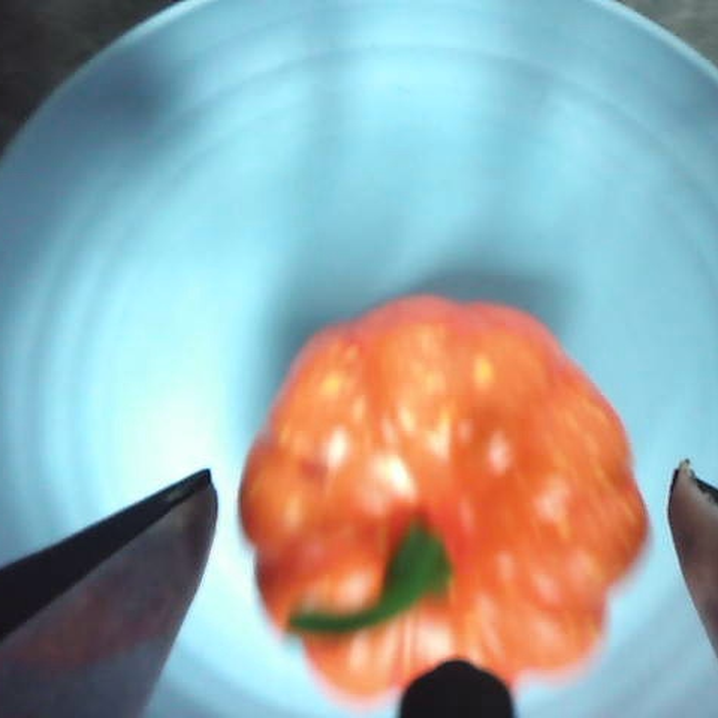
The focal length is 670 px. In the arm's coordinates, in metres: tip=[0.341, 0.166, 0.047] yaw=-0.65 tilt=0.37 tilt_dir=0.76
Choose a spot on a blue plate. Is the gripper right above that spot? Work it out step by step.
Blue plate: at (259, 171)
Spot straight below the gripper: (445, 487)
Gap right in the picture ~ -0.043 m
Gap up in the picture ~ 0.069 m
Picture right, in the arm's axes = (cos(yaw), sin(yaw)) = (cos(-0.65), sin(-0.65)) = (0.796, -0.605)
Picture up, in the arm's axes = (-sin(yaw), cos(yaw)) = (0.605, 0.796)
Move = gap right * picture right + gap up * picture up = -0.043 * (0.796, -0.605) + 0.069 * (0.605, 0.796) = (0.008, 0.081) m
New position = tip + move = (0.341, 0.166) + (0.008, 0.081) = (0.349, 0.247) m
Distance to move = sqrt(0.008**2 + 0.081**2) = 0.081 m
Lined up (within 0.02 m)? 0.081 >= 0.02, so no
